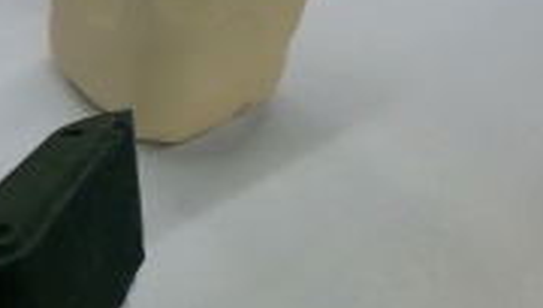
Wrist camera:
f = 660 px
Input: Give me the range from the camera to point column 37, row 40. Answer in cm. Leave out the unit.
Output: 30.3
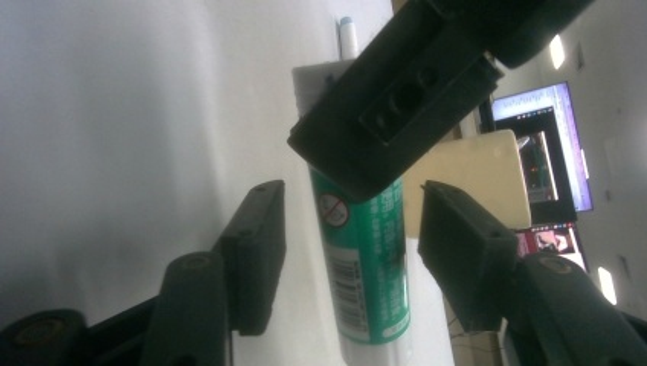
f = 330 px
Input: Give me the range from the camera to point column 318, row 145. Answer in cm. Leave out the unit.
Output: 7.2
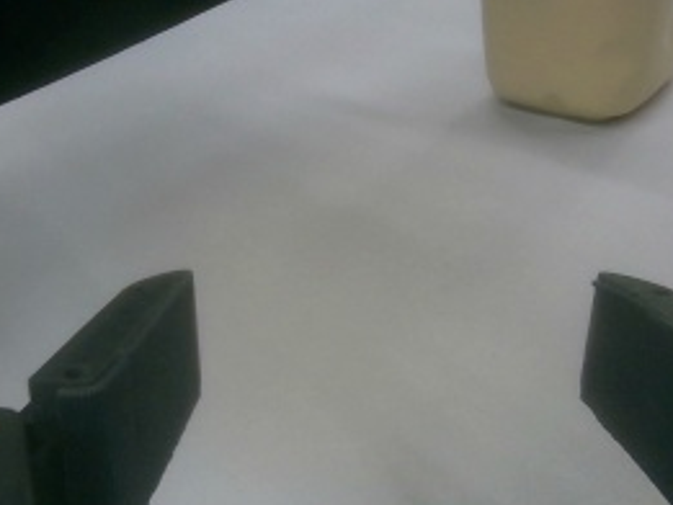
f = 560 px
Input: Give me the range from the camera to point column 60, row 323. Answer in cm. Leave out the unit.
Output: 25.0
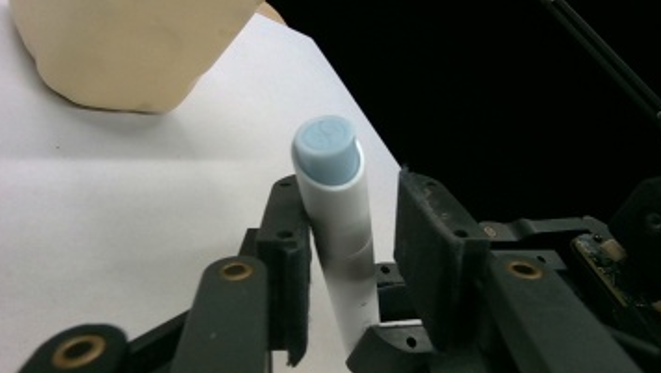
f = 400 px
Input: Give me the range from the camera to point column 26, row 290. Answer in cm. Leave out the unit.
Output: 14.6
